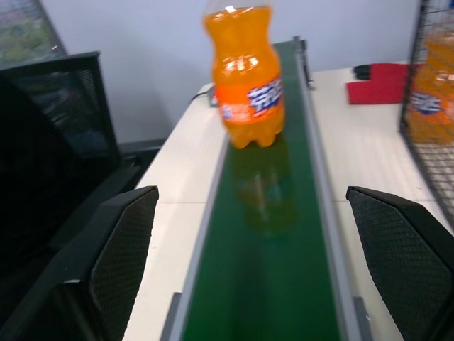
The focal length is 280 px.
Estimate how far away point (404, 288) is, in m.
0.070
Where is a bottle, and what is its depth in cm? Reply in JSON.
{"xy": [246, 67], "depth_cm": 25.0}
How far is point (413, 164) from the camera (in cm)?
31.8
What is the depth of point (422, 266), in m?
0.063
